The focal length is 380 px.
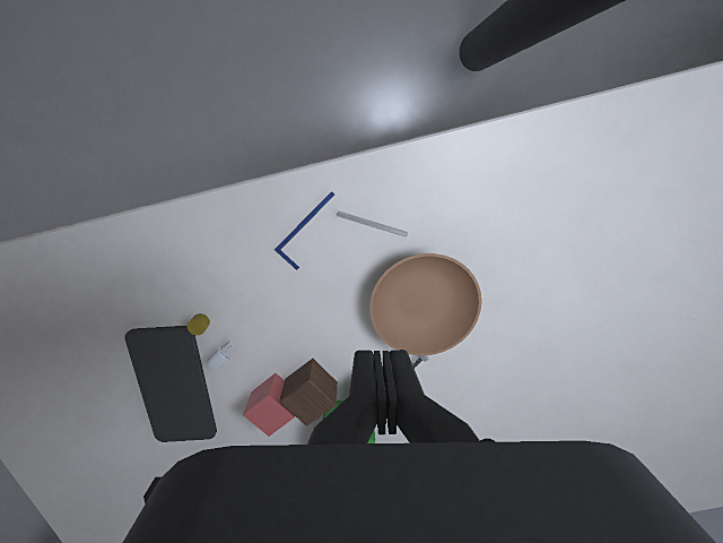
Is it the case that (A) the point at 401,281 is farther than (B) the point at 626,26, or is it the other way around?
(B) the point at 626,26

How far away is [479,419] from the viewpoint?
0.469 metres

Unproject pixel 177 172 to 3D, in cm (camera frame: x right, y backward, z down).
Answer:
(-48.6, -100.1, -26.2)

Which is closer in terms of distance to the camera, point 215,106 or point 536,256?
point 536,256

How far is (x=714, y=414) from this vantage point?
0.476m

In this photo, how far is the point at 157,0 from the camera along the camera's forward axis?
870 mm

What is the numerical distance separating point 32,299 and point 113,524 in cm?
33.3

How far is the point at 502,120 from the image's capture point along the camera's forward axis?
0.351 meters

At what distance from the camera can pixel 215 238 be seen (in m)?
0.382

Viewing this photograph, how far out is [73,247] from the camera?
38.1cm

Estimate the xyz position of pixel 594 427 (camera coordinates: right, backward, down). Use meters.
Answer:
(0.295, -0.478, 0.196)

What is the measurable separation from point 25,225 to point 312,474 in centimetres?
134.5

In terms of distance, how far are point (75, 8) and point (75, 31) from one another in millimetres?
46

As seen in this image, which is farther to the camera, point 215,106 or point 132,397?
point 215,106

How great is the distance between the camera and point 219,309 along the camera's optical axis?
1.341 feet

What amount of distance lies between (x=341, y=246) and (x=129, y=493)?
0.438m

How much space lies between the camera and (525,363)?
443 millimetres
